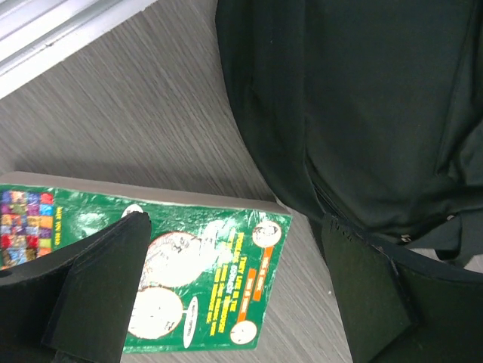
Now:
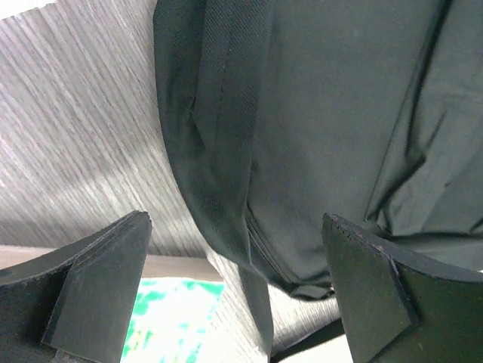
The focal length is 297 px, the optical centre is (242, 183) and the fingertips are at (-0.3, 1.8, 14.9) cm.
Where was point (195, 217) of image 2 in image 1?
[263, 172]
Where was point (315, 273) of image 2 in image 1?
[382, 222]
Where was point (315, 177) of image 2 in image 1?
[371, 132]
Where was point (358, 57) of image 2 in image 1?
[403, 14]
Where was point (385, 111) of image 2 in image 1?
[441, 59]
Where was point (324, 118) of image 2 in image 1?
[374, 75]
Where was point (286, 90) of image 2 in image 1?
[332, 56]
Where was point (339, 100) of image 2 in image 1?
[388, 57]
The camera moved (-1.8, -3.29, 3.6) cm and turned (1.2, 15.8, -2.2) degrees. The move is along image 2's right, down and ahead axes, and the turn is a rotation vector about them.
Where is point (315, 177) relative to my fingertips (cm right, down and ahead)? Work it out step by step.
In image 1: (371, 132)
Lens distortion: small
Corrected for the turn = (371, 132) rotated by (-1.2, -15.8, 2.2) degrees = (283, 145)
Shift in x = 283 − 315 = -32 px
Pixels from centre = 283 − 242 = 41 px
Depth = (focal length × move right − pixels from centre × move ahead) ÷ shift = (297 × (-1.8) − 41 × 3.6) ÷ (-32) = (-534.6 − 147.6) ÷ (-32) = -682.2 ÷ (-32) = 21.3 cm
Right of the camera = (x − centre x) × depth ÷ focal length = (315 − 242) × 21.3 ÷ 297 = 5.2 cm
Down from the camera = (y − centre y) × depth ÷ focal length = (177 − 183) × 21.3 ÷ 297 = -0.4 cm
Offset = (right, down, depth) − fingertips = (5.2, -0.4, 21.3) − (-0.3, 1.8, 14.9) = (5.5, -2.2, 6.4) cm
Would closing now pinch that exact spot? no
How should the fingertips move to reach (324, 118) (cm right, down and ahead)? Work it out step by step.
In image 1: (374, 75)
Lens distortion: small
Corrected for the turn = (374, 75) rotated by (-1.2, -15.8, 2.2) degrees = (288, 93)
Shift in x = 288 − 324 = -36 px
Pixels from centre = 288 − 242 = 46 px
Depth = (focal length × move right − pixels from centre × move ahead) ÷ shift = (297 × (-1.8) − 46 × 3.6) ÷ (-36) = (-534.6 − 165.6) ÷ (-36) = -700.2 ÷ (-36) = 19.5 cm
Right of the camera = (x − centre x) × depth ÷ focal length = (324 − 242) × 19.5 ÷ 297 = 5.4 cm
Down from the camera = (y − centre y) × depth ÷ focal length = (118 − 183) × 19.5 ÷ 297 = -4.3 cm
Offset = (right, down, depth) − fingertips = (5.4, -4.3, 19.5) − (-0.3, 1.8, 14.9) = (5.7, -6.1, 4.6) cm
Would closing now pinch that exact spot? no
